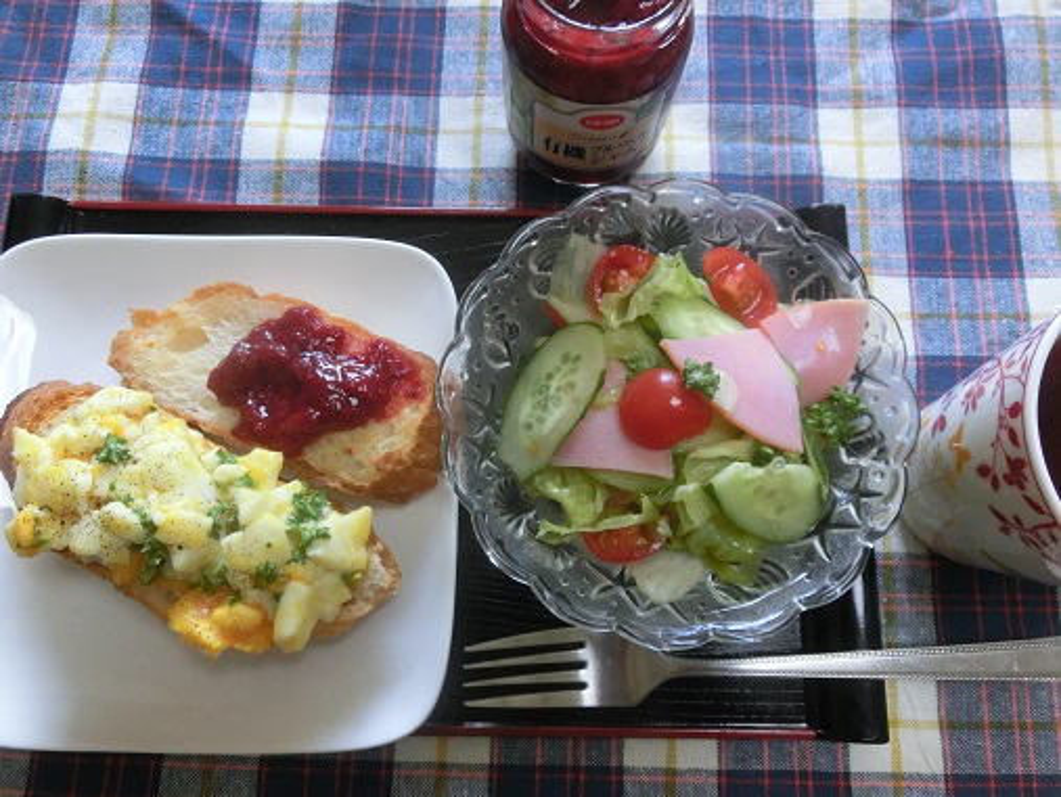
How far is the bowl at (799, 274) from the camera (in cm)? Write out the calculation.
Edge pixels: (439, 412), (918, 412)
Actual size ≈ 16.5 cm
Size in pixels = 918 − 439 = 479 px
Focal length ≈ 770 px
Distance from the camera = focal length × actual size ÷ size in pixels = 770 × 16.5 ÷ 479 = 26.5 cm
